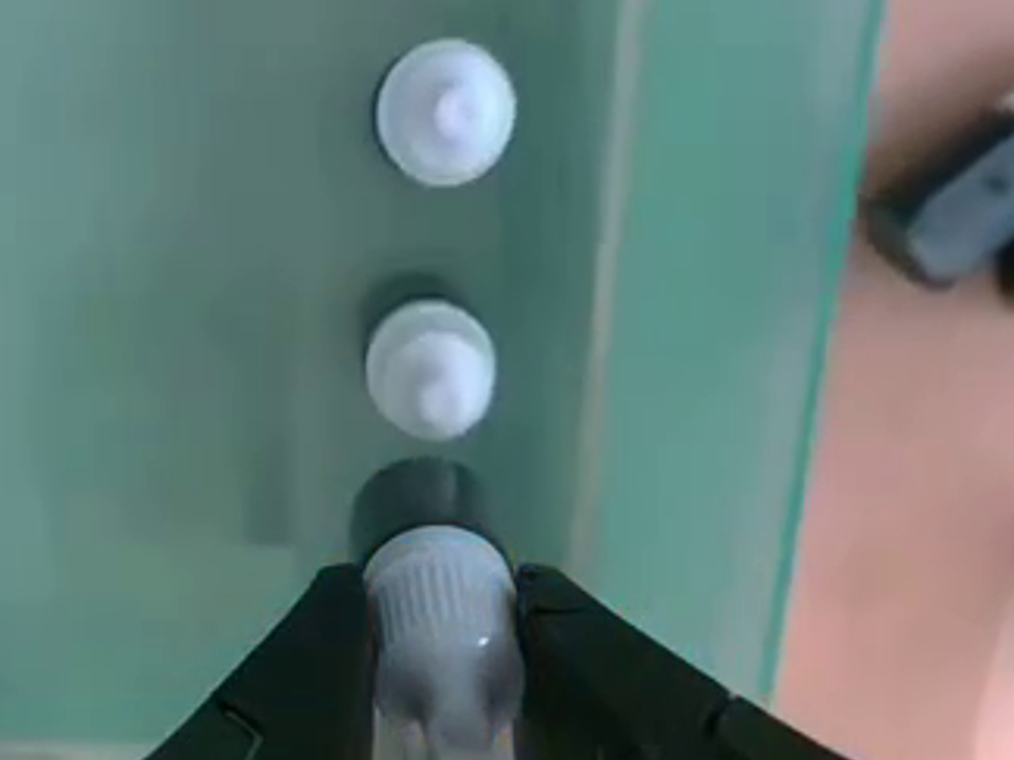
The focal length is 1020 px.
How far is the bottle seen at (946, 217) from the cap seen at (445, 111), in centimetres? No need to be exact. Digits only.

8

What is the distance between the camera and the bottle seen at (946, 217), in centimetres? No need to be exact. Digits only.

15

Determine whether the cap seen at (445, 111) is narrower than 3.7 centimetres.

yep

